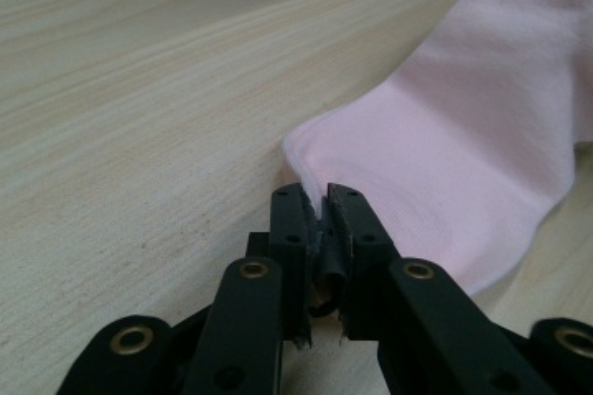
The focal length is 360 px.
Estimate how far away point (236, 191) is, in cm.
12.1
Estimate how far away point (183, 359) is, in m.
0.062
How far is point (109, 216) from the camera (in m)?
0.108
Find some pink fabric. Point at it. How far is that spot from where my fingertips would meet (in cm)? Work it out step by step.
Where the fingertips would meet: at (313, 221), depth ≈ 11.4 cm
Pink fabric: at (448, 144), depth ≈ 13.8 cm
Ahead = object depth − fingertip depth = 13.8 − 11.4 = 2.4 cm
Right of the fingertips ≈ 5.4 cm
Down from the fingertips ≈ -2.8 cm
Total distance = √(ahead² + right² + down²) = √(2.4² + 5.4² + (-2.8)²) = 6.5 cm
